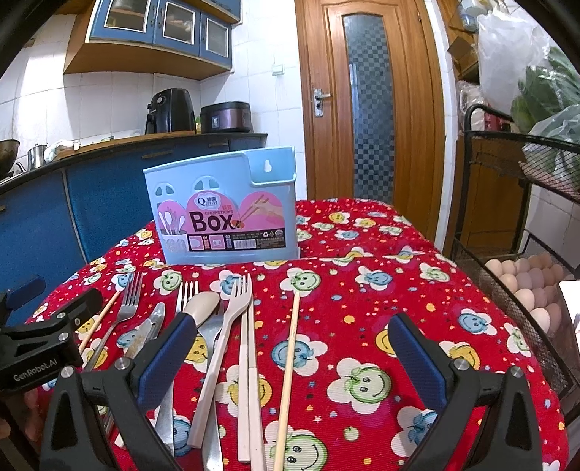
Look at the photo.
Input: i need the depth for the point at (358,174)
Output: approx. 137.0 cm
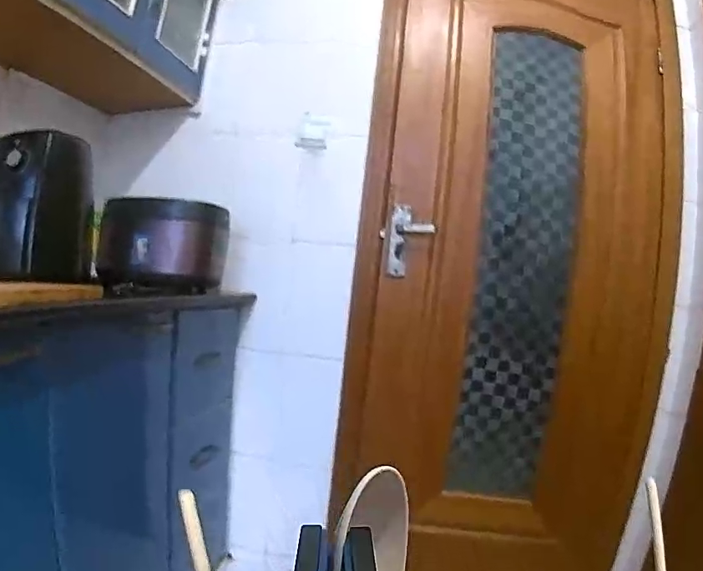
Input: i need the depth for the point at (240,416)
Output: approx. 138.6 cm
